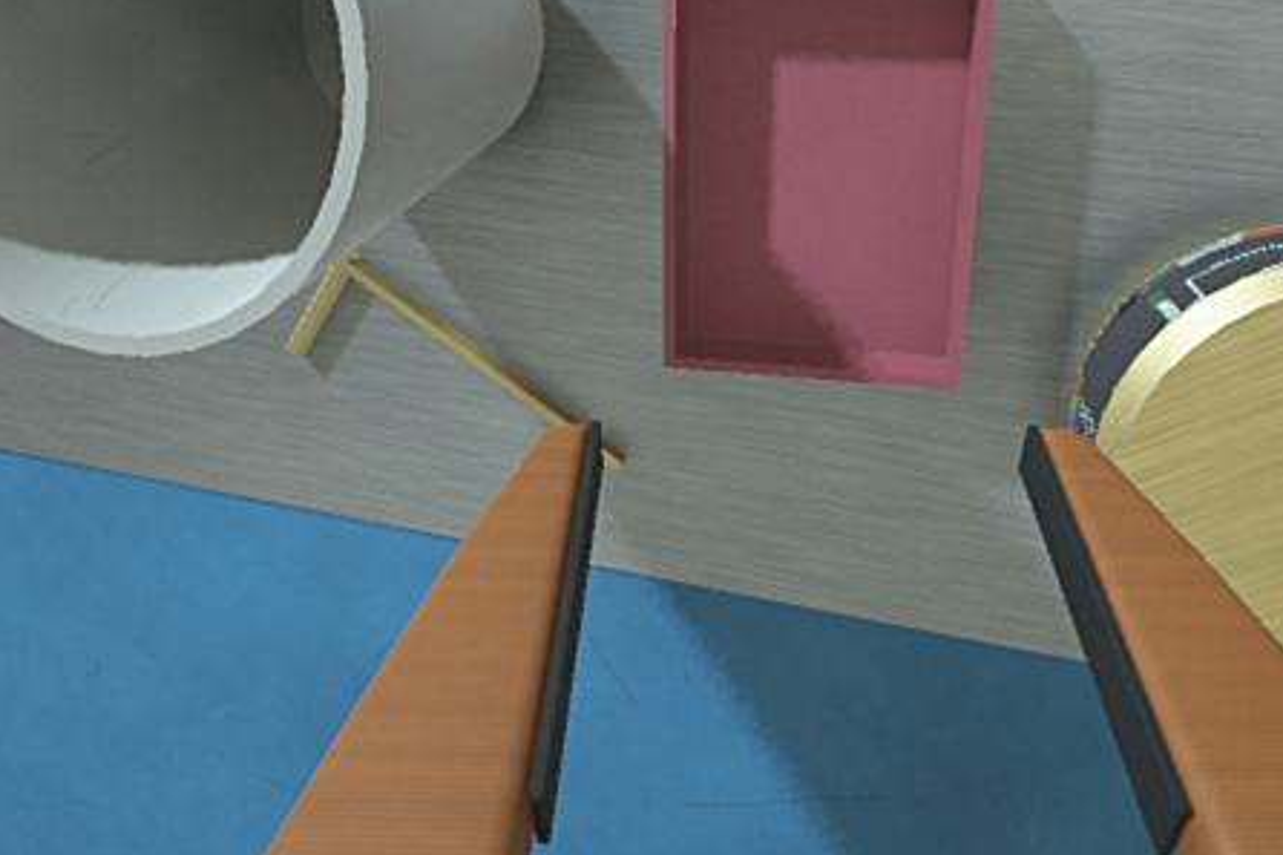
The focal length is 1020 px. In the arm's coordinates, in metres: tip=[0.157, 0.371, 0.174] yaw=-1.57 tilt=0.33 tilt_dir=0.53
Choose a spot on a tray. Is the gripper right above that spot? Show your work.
Tray: at (824, 148)
Going straight down, the gripper lands at: (859, 216)
Offset right in the image ≈ -0.008 m
Offset up in the image ≈ 0.014 m
Image right, in the arm's axes = (cos(yaw), sin(yaw)) = (cos(-1.57), sin(-1.57)) = (0.001, -1.000)
Image up, in the arm's axes = (-sin(yaw), cos(yaw)) = (1.000, 0.001)
Move = offset right × image right + offset up × image up = -0.008 × (0.001, -1.000) + 0.014 × (1.000, 0.001) = (0.014, 0.008) m
New position = tip + move = (0.157, 0.371) + (0.014, 0.008) = (0.171, 0.379) m
Distance to move = √(0.014² + 0.008²) = 0.016 m
Lined up (within 0.02 m)? 0.016 < 0.02, so yes
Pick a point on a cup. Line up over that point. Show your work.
Cup: at (139, 21)
Going straight down, the gripper lands at: (859, 216)
Offset right in the image ≈ -0.134 m
Offset up in the image ≈ 0.042 m
Image right, in the arm's axes = (cos(yaw), sin(yaw)) = (cos(-1.57), sin(-1.57)) = (0.001, -1.000)
Image up, in the arm's axes = (-sin(yaw), cos(yaw)) = (1.000, 0.001)
Move = offset right × image right + offset up × image up = -0.134 × (0.001, -1.000) + 0.042 × (1.000, 0.001) = (0.042, 0.134) m
New position = tip + move = (0.157, 0.371) + (0.042, 0.134) = (0.199, 0.505) m
Distance to move = √(0.042² + 0.134²) = 0.140 m
Already lined up (within 0.02 m)? 0.140 ≥ 0.02, so no
